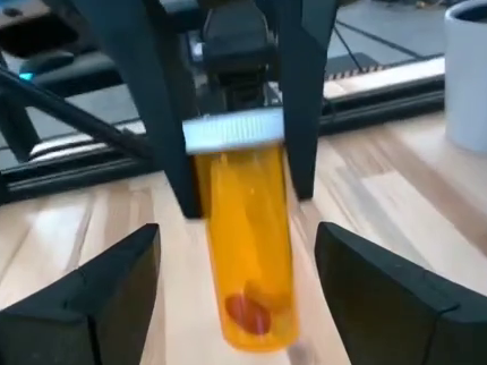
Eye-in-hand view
Q: wondering how long the small orange medicine bottle is
Use m. Just the number.
A: 0.069
Q: How wide must the gripper open to fit around the small orange medicine bottle? Use m. Just the number.
A: 0.023
Q: Quick one: depth of the small orange medicine bottle? Use m. Just the number.
A: 0.094
